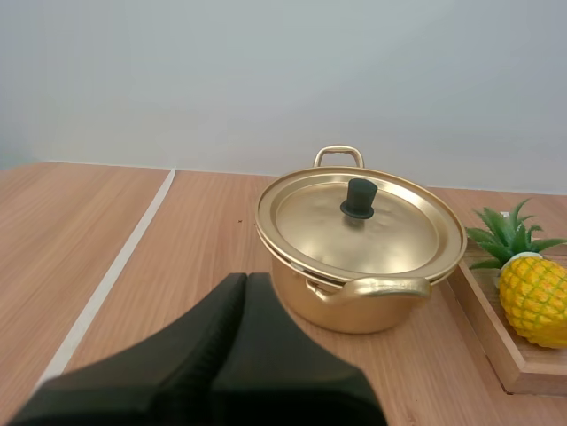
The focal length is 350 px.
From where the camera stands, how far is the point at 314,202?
0.979 feet

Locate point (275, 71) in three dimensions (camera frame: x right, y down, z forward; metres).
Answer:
(-0.018, -0.170, 0.416)

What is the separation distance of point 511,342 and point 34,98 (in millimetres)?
574

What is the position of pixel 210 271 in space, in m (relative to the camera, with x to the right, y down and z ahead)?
(-0.075, 0.056, 0.325)

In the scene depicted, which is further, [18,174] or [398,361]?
[18,174]

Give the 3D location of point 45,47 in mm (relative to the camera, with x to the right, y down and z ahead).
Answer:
(-287, -193, 401)

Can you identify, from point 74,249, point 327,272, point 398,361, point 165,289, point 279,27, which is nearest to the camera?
point 327,272

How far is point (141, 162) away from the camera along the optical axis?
19.13 inches

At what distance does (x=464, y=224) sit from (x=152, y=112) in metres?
0.421

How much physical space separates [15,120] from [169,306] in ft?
1.211

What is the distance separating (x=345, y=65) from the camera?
1.352 feet

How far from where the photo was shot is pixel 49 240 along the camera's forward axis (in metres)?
0.343

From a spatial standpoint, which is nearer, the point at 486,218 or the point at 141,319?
the point at 141,319

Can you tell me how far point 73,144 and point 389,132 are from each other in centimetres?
43.1

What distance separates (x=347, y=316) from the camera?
25.0 centimetres

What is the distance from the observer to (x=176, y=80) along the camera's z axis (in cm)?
42.2

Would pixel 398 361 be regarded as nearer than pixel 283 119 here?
Yes

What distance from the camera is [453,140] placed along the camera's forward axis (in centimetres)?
46.5

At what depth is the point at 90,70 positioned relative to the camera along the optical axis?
0.416m

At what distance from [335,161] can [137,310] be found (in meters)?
0.315

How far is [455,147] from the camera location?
1.543ft

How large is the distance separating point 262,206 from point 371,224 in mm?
92

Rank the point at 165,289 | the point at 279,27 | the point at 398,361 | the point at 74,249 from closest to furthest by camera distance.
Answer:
the point at 398,361
the point at 165,289
the point at 74,249
the point at 279,27
